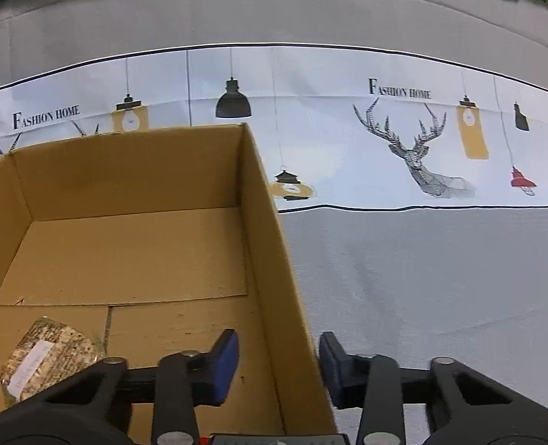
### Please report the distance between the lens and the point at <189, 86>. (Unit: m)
0.525 meters.

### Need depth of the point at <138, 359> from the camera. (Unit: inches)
9.7 inches.

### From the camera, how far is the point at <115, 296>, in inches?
11.7 inches.

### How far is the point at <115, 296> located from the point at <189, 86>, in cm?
36.8 centimeters.

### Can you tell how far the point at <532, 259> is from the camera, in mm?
414 millimeters.

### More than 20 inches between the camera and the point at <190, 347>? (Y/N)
N.

